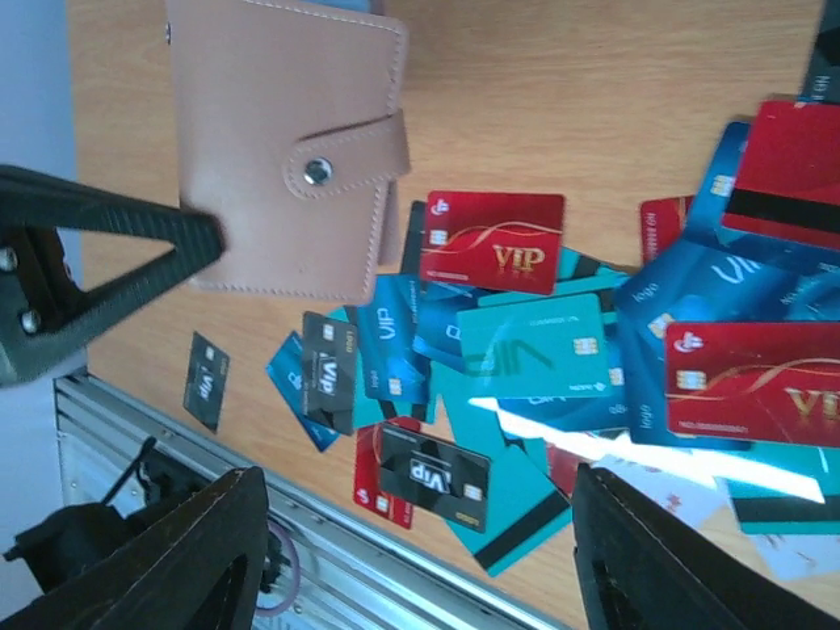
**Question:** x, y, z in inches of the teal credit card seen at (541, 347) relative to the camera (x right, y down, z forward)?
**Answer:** (2.7, 0.8, 11.2)

